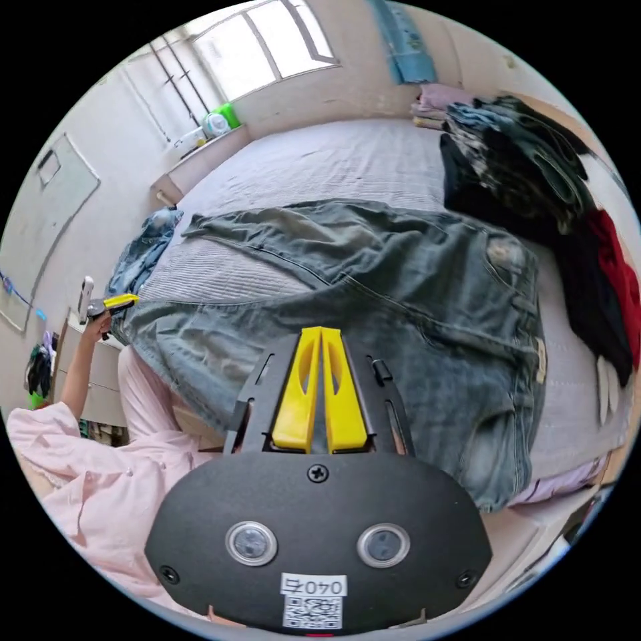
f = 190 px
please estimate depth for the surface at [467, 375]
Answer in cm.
Roughly 18.2 centimetres.
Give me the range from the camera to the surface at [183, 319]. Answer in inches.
It's 13.6 inches away.
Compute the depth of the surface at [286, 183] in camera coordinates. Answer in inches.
21.0 inches from the camera.
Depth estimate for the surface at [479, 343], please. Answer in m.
0.188 metres, roughly.
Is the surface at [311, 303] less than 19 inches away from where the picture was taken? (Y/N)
Y
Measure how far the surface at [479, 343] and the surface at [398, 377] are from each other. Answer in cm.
It's about 11.8 centimetres.
